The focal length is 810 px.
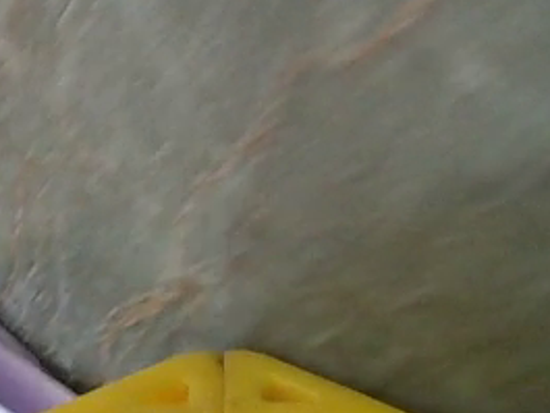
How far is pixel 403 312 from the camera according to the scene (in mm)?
78

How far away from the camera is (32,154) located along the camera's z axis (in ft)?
0.376

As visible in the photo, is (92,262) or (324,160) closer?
(324,160)

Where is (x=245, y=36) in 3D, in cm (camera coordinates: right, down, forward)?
(-0.3, -1.7, 8.0)

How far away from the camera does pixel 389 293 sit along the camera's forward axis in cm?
7.8

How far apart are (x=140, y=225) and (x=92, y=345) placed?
0.026 m

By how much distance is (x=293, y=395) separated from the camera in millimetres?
84

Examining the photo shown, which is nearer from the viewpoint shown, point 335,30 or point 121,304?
point 335,30

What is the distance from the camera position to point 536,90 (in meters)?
0.062

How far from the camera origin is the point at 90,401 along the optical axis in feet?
0.264

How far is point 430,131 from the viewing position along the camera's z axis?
0.229ft

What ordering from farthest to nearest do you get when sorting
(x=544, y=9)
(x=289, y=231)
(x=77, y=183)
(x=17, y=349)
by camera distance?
1. (x=17, y=349)
2. (x=77, y=183)
3. (x=289, y=231)
4. (x=544, y=9)

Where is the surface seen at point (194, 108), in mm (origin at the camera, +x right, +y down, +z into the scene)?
(-9, -11, 89)

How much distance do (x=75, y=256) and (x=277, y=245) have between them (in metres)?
0.040

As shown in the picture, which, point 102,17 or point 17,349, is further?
point 17,349

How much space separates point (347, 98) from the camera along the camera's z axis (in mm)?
74

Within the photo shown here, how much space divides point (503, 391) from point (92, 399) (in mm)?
38

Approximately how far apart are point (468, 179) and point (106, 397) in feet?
0.133

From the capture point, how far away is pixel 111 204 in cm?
10.5

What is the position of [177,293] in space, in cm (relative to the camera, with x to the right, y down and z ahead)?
(-1.2, 1.0, 10.1)

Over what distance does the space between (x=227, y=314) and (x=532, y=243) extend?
0.040 m

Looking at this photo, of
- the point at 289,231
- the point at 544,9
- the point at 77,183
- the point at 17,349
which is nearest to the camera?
the point at 544,9

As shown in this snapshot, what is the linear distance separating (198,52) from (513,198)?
3.7 centimetres
